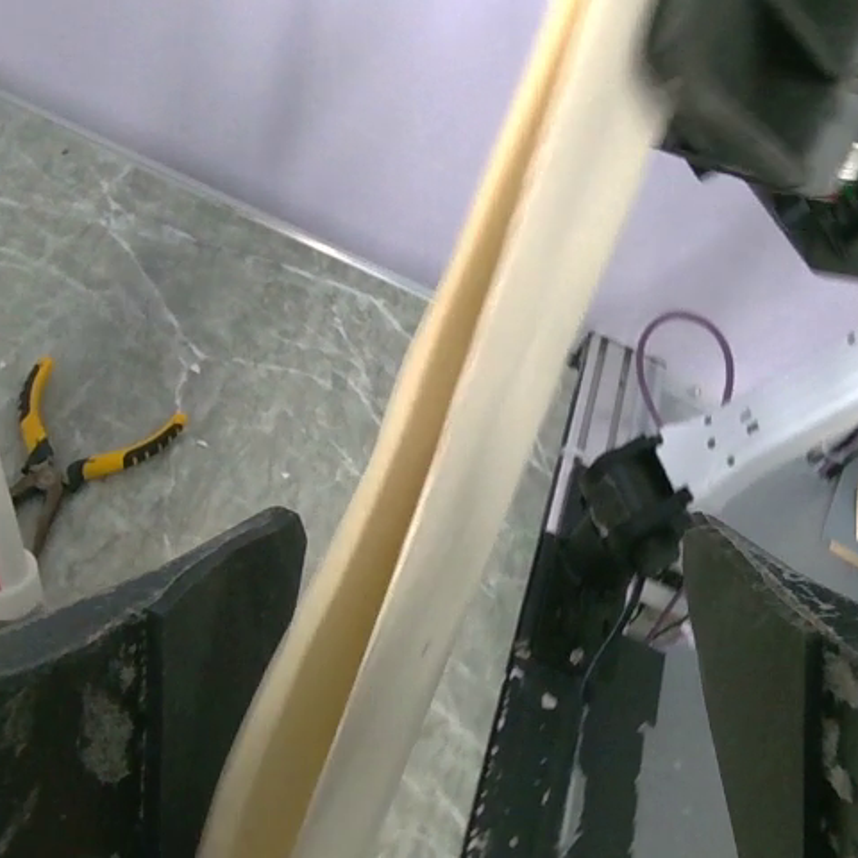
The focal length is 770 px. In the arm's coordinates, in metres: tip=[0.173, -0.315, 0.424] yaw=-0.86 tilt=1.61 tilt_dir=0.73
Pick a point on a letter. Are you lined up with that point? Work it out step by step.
Letter: pixel (481, 394)
Going straight down, the gripper lands: below the picture
Error right in the picture ≈ -0.014 m
Error up in the picture ≈ -0.002 m
Picture right, in the arm's axes = (cos(yaw), sin(yaw)) = (cos(-0.86), sin(-0.86)) = (0.652, -0.758)
Picture up, in the arm's axes = (-sin(yaw), cos(yaw)) = (0.758, 0.652)
Move = error right * picture right + error up * picture up = -0.014 * (0.652, -0.758) + (-0.002) * (0.758, 0.652) = (-0.011, 0.009) m
Target = tip + move = (0.173, -0.315) + (-0.011, 0.009) = (0.162, -0.306) m
Distance to move = sqrt((-0.011)^2 + 0.009^2) = 0.014 m
Lined up (within 0.02 m)? 0.014 < 0.02, so yes
